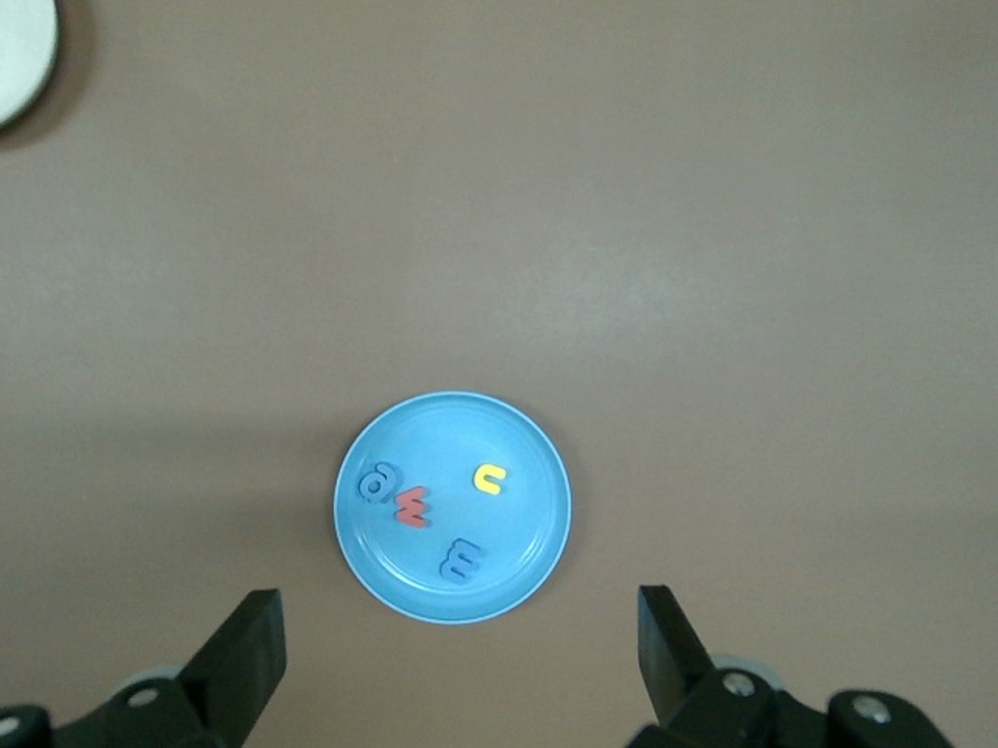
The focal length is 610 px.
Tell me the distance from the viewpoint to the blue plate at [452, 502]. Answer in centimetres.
52.2 cm

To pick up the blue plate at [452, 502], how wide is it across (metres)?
0.197 m

